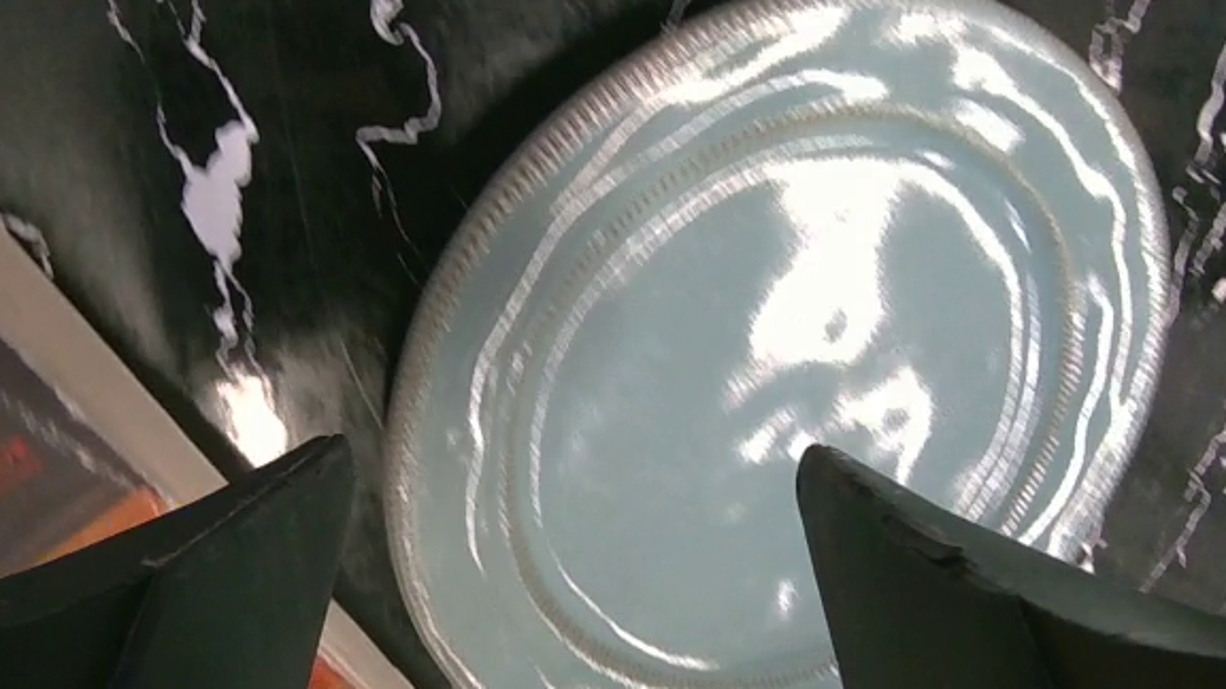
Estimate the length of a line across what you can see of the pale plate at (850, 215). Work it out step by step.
True span ≈ 21.3 cm
Edges: (427, 641), (1113, 99)
Span in pixels = √((1113 - 427)² + (641 - 99)²) = 874 px
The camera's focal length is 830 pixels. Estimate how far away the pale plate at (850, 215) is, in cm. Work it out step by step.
Depth = focal length · true span / span in pixels = 830 · 21.3 / 874 = 20.2 cm
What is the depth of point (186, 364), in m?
0.18
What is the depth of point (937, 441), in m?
0.25
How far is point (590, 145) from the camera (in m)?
0.17
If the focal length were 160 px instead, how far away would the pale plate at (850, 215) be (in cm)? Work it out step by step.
Depth = focal length · true span / span in pixels = 160 · 21.3 / 874 = 3.9 cm
